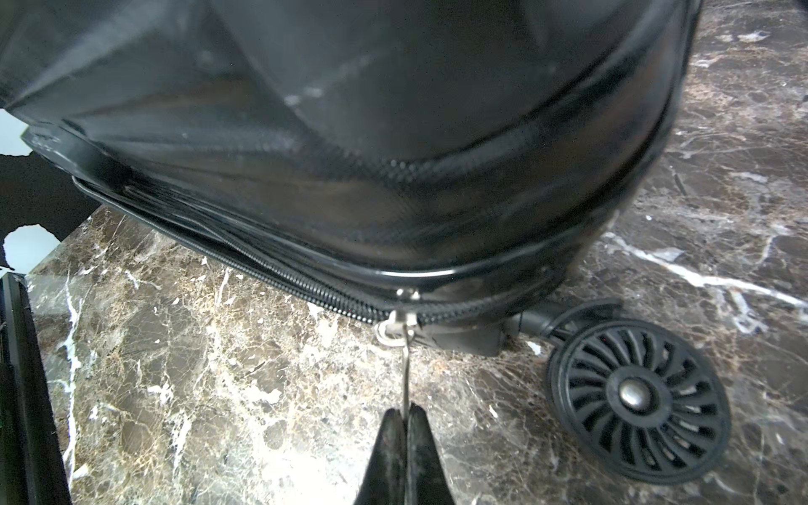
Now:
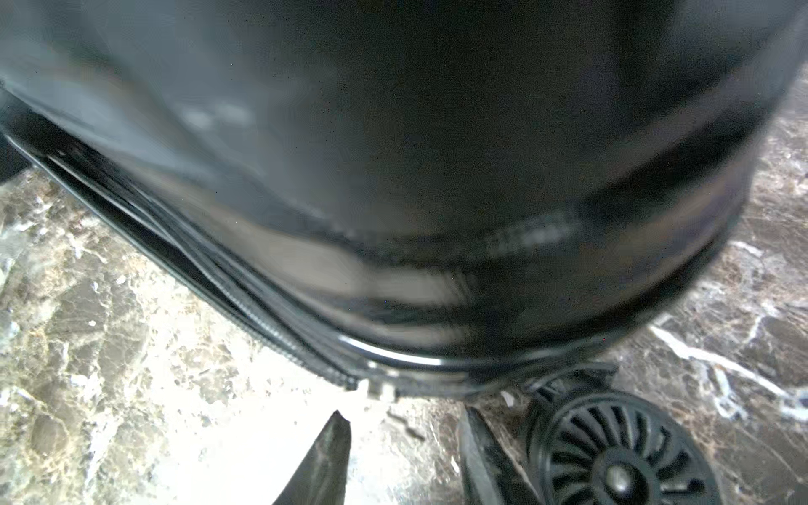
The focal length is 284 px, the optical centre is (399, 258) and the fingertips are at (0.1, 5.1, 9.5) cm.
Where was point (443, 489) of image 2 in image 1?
[485, 433]
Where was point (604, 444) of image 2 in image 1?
[615, 365]
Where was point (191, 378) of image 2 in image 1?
[248, 374]
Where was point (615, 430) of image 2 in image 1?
[624, 351]
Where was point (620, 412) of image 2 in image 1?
[626, 334]
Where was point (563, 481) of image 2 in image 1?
[582, 402]
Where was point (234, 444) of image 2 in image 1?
[294, 422]
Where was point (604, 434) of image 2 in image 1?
[614, 356]
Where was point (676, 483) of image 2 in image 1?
[684, 388]
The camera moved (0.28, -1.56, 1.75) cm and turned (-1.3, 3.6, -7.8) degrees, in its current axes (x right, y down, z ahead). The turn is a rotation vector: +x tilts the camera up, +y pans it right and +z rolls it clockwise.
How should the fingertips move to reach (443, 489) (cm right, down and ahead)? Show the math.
Match in image 1: (485, 433)
Lens distortion: small
With the camera's turn undone = (485, 433) rotated by (1.3, -3.6, 7.8) degrees = (442, 430)
Parallax in y = 430 − 489 = -59 px
Pixels from centre = 430 − 258 = 172 px
Depth = (focal length × move down − pixels from centre × move ahead) / parallax = (284 × (-1.56) − 172 × 1.75) / (-59) = (-443.04 − 301) / (-59) = -744.04 / (-59) = 12.6 cm
Right of the camera ≈ 2.0 cm
Down from the camera ≈ 9.6 cm
From the fingertips = (right, down, depth) − fingertips = (2.0, 9.6, 12.6) − (0.1, 5.1, 9.5) = (1.9, 4.5, 3.1) cm
Between the fingers? no
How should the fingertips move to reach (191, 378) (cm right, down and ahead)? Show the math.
Match in image 1: (248, 374)
Lens distortion: small
With the camera's turn undone = (248, 374) rotated by (1.3, -3.6, 7.8) degrees = (211, 347)
Parallax in y = 347 − 378 = -31 px
Pixels from centre = 347 − 258 = 89 px
Depth = (focal length × move down − pixels from centre × move ahead) / parallax = (284 × (-1.56) − 89 × 1.75) / (-31) = (-443.04 − 155.75) / (-31) = -598.79 / (-31) = 19.3 cm
Right of the camera ≈ -14.2 cm
Down from the camera ≈ 7.7 cm
From the fingertips = (right, down, depth) − fingertips = (-14.2, 7.7, 19.3) − (0.1, 5.1, 9.5) = (-14.3, 2.6, 9.8) cm
Between the fingers? no
